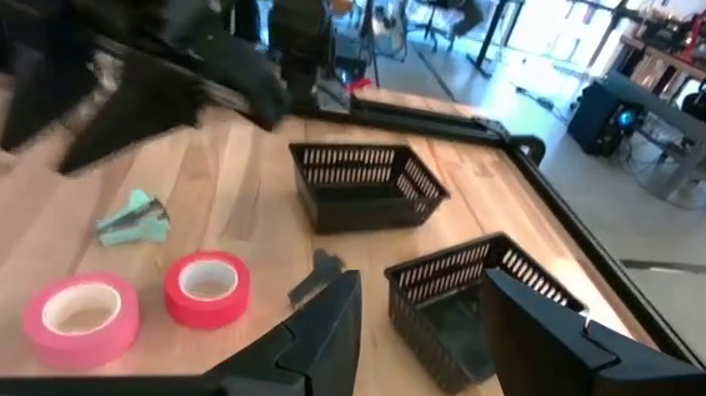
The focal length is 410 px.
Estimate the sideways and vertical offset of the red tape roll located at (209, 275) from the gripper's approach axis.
159 mm left; 100 mm down
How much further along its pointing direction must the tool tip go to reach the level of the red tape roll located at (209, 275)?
~200 mm
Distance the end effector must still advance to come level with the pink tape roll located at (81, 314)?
~149 mm
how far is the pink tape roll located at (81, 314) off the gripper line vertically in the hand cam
105 mm down
